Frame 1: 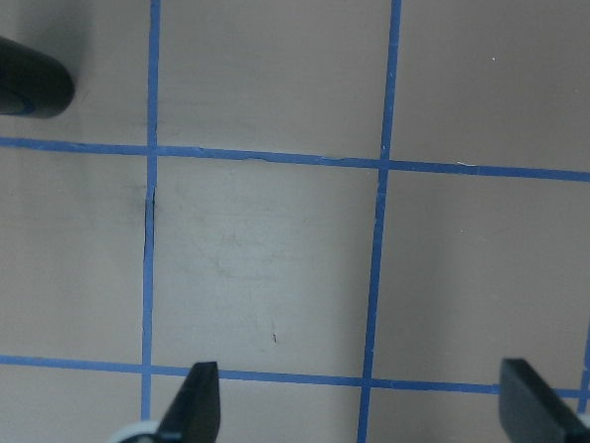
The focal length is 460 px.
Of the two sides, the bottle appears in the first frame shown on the left.
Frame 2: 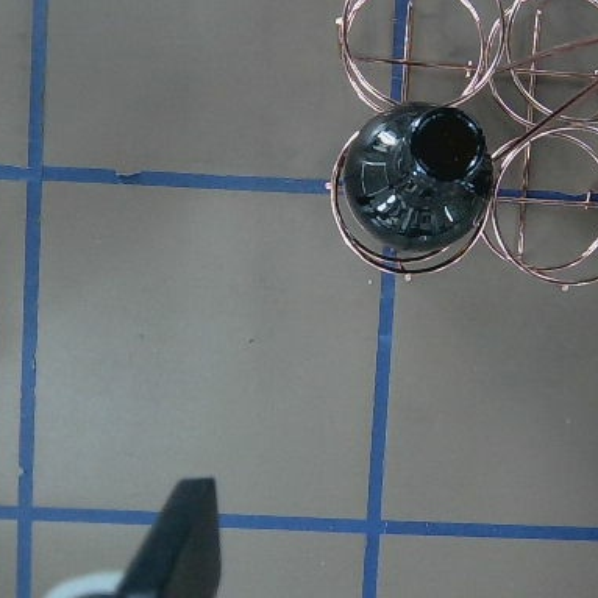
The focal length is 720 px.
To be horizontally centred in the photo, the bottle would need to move left.
